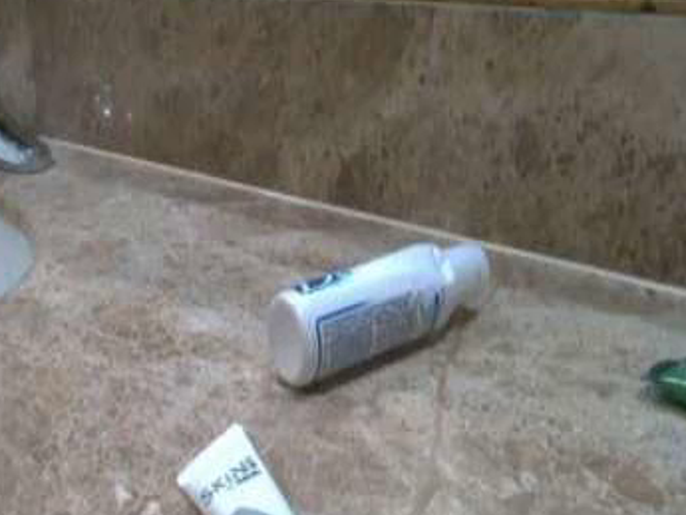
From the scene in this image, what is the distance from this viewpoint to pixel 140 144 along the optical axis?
0.615 m

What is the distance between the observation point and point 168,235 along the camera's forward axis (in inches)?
19.02

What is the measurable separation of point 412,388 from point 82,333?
0.622 ft

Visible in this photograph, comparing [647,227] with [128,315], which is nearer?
[128,315]

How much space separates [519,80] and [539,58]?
1.5 cm

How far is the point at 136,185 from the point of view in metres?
0.565

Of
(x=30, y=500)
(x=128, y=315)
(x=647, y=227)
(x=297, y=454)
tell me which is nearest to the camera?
(x=30, y=500)

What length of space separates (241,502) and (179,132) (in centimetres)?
40.5

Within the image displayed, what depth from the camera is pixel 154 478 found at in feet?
0.882

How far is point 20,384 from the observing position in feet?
1.029

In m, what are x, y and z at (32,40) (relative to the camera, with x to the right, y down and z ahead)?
(-0.322, -0.171, 0.649)

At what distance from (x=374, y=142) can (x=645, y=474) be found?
0.904 ft

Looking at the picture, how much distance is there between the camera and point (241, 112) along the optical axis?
22.08 inches

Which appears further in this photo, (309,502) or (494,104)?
(494,104)

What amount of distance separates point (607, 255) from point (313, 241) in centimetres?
19.6

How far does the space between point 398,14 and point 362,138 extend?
0.071m

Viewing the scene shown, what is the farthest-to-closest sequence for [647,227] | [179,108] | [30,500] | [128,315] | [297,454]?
1. [179,108]
2. [647,227]
3. [128,315]
4. [297,454]
5. [30,500]

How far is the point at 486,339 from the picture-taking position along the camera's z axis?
15.27 inches

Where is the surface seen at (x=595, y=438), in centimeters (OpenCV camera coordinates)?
(11.7, 6.5, 32.2)

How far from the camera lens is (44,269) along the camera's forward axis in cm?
42.4

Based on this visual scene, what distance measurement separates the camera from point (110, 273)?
0.427 m

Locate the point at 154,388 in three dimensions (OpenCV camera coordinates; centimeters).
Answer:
(-9.8, 5.1, 32.2)

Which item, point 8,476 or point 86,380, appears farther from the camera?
point 86,380
